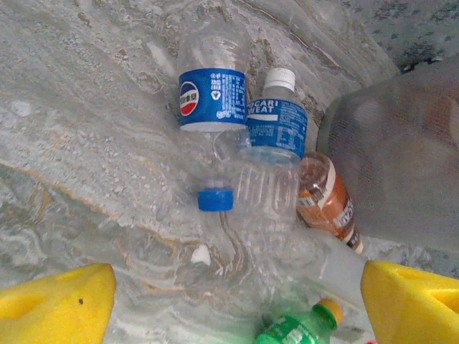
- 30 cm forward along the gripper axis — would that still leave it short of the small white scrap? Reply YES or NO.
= NO
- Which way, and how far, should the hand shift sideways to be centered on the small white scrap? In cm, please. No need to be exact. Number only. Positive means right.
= -3
